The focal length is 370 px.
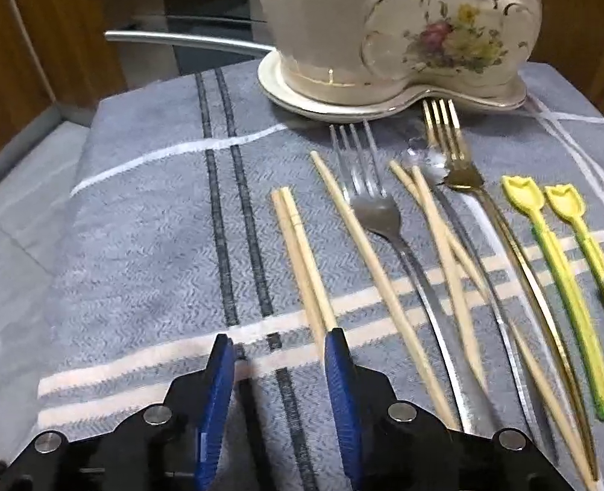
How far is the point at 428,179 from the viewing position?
18.6 cm

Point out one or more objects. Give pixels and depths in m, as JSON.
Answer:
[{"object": "chopsticks", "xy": [311, 277], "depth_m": 0.154}]

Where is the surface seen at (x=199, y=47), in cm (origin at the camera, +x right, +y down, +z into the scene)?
(-16.5, -32.9, 53.6)

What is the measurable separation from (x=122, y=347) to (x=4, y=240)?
99.5cm

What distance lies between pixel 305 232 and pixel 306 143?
0.203ft

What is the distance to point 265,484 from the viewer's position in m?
0.11

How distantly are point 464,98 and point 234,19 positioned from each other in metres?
0.47

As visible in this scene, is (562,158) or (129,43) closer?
(562,158)

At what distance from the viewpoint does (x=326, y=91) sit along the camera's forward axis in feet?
0.61

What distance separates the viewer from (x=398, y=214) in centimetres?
17.4

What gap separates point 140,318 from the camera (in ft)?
0.47

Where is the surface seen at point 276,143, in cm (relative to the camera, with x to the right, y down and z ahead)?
(-1.4, -5.7, 20.3)

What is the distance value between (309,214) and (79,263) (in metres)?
0.12

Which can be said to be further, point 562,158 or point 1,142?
point 1,142

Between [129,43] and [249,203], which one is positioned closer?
[249,203]

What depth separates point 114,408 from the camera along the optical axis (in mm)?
119

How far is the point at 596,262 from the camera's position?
0.15 meters

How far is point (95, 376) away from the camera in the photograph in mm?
126
